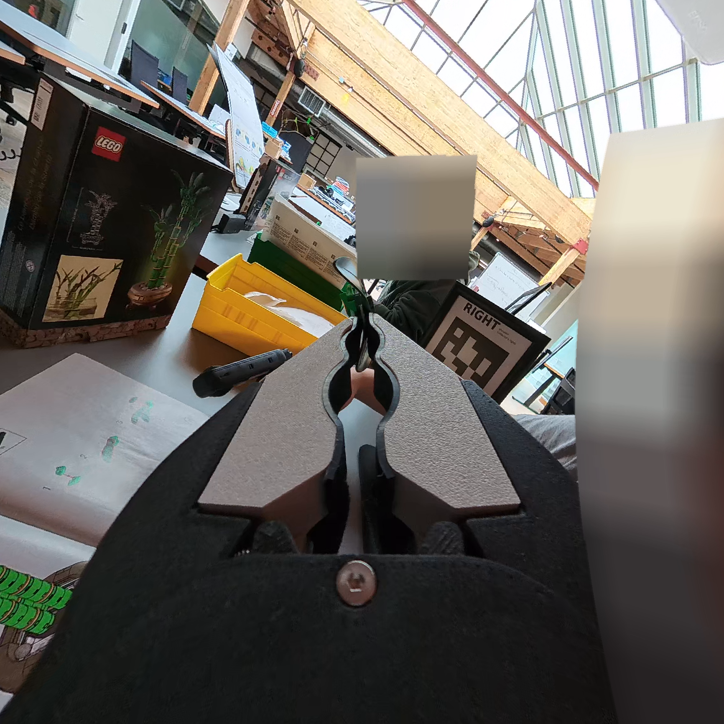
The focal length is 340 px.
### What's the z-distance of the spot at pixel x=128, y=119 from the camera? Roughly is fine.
0.32 m

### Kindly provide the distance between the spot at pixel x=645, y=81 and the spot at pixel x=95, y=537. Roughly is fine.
7.42 m

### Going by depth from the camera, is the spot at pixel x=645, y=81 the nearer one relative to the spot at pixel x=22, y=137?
no

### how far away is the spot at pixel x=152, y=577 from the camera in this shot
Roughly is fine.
0.06 m

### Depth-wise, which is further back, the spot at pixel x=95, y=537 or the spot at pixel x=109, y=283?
the spot at pixel x=109, y=283

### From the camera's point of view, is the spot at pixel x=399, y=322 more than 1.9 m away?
no

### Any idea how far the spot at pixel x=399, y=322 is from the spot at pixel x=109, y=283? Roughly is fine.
0.83 m

